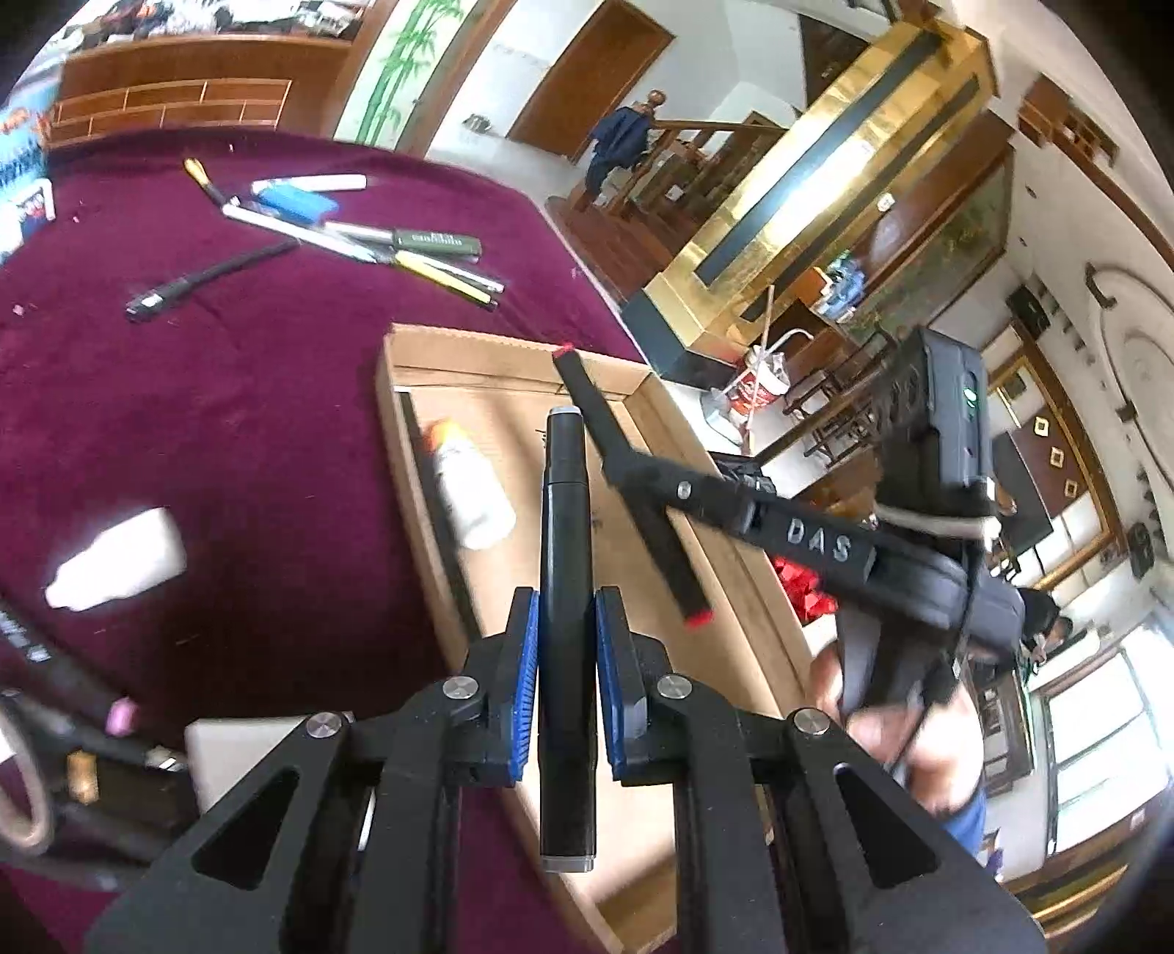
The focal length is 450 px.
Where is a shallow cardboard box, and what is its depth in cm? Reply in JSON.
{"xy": [499, 389], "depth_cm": 27.6}
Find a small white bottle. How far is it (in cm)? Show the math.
Pixel: (483, 514)
Endpoints: (442, 494), (493, 469)
Size in the image = sqrt((493 - 442)^2 + (494 - 469)^2) = 57 px
Real size: about 2.6 cm
Depth = focal length * real size / size in the image = 450 * 2.6 / 57 = 20.5 cm
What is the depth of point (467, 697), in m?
0.07
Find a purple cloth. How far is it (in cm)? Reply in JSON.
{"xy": [230, 412], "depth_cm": 17.4}
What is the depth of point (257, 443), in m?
0.18
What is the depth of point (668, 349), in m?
2.11
